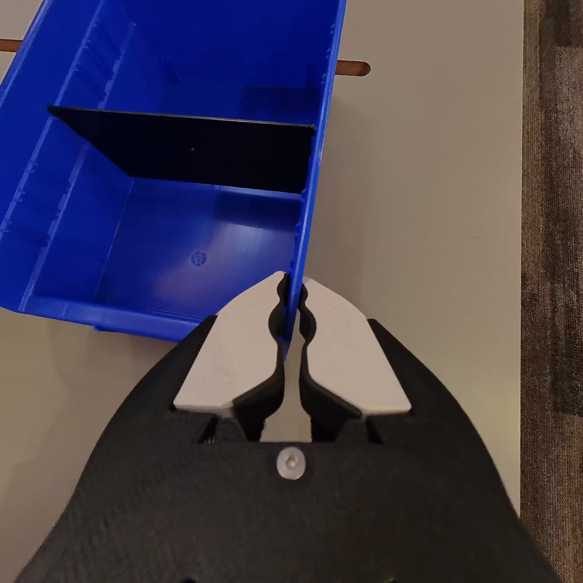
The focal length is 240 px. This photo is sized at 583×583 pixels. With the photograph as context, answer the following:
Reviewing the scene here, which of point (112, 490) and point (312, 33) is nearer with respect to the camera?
point (112, 490)

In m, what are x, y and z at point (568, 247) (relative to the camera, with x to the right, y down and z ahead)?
(1.105, -0.174, 0.976)

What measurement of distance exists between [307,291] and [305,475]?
0.073 metres

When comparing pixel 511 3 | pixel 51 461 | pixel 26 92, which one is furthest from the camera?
pixel 511 3

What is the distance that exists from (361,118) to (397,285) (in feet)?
0.592

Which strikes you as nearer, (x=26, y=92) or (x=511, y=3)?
(x=26, y=92)

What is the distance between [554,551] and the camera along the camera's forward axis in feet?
2.575

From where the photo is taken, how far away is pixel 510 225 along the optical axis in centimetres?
21.6

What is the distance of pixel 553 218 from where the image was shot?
1.006 metres

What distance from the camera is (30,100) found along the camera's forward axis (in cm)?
17.0

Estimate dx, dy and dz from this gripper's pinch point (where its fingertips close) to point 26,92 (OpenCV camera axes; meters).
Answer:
(-0.182, -0.129, 0.023)

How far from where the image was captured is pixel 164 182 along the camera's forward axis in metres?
0.250

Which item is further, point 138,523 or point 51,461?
point 51,461

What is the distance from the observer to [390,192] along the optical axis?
0.234 m

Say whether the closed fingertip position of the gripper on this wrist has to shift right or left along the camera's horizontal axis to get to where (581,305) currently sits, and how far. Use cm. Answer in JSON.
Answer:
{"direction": "right", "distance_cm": 110.0}

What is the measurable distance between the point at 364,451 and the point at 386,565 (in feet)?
0.054

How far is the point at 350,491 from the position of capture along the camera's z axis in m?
0.046

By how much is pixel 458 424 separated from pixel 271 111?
1.006ft

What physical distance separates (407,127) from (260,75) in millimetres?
164

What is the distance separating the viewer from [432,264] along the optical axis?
21.6cm

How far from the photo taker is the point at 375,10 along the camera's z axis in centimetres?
28.3

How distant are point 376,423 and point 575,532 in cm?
137.6

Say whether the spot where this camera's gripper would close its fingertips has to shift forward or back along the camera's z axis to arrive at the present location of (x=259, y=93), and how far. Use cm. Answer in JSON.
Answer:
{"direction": "forward", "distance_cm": 12.3}

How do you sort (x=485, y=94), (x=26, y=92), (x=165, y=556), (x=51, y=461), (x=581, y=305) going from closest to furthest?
1. (x=165, y=556)
2. (x=26, y=92)
3. (x=51, y=461)
4. (x=485, y=94)
5. (x=581, y=305)

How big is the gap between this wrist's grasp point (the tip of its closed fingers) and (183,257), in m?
0.137

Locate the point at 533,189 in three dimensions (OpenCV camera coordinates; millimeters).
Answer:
(1029, -433, 1038)

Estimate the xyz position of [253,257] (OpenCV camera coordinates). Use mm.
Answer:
(-35, -32, 227)
